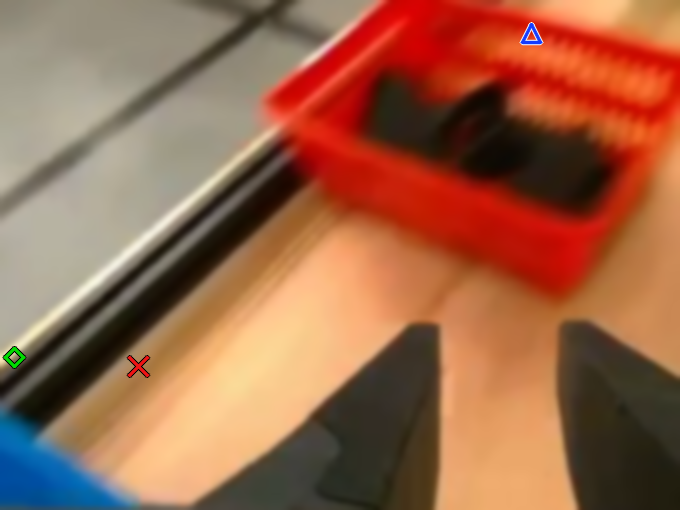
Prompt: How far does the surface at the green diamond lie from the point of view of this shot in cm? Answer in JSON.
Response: {"estimate_cm": 29.2}

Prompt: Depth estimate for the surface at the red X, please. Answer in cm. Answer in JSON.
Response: {"estimate_cm": 30.4}

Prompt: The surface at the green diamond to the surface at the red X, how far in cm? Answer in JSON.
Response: {"estimate_cm": 4.3}

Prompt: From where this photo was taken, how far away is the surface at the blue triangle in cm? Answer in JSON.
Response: {"estimate_cm": 32.3}

